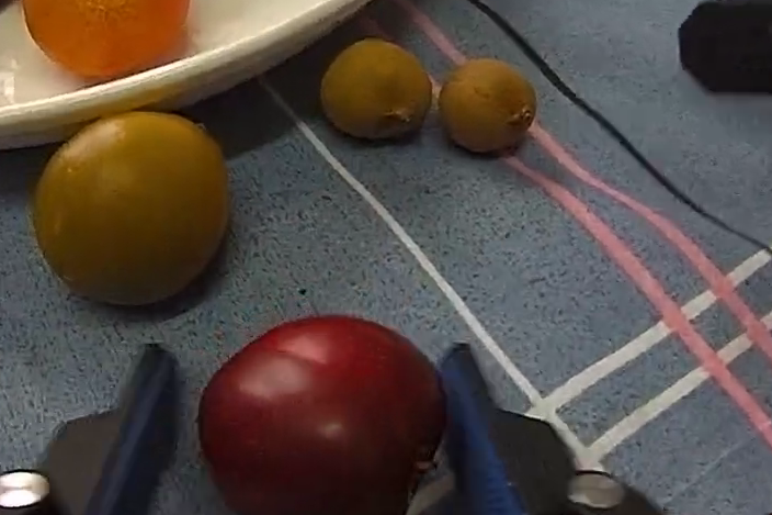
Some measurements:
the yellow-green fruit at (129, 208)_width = 4 cm.
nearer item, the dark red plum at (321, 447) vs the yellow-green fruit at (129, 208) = The dark red plum.
